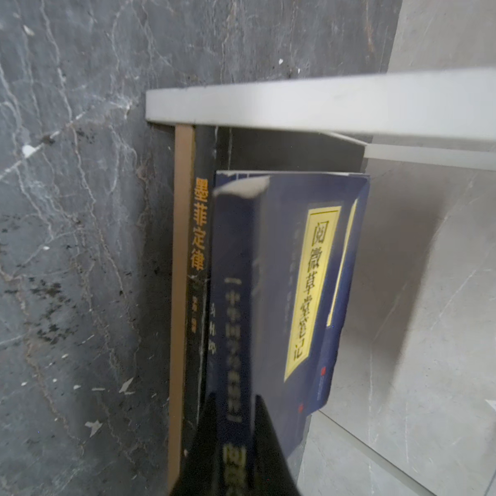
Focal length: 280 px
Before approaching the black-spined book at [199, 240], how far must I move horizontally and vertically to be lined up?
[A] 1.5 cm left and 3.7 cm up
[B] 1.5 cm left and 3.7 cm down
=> [A]
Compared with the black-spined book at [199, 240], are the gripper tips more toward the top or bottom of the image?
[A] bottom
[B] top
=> [A]
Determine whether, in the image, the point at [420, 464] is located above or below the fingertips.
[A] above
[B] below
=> [B]
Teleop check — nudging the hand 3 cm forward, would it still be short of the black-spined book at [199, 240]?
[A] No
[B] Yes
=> [B]
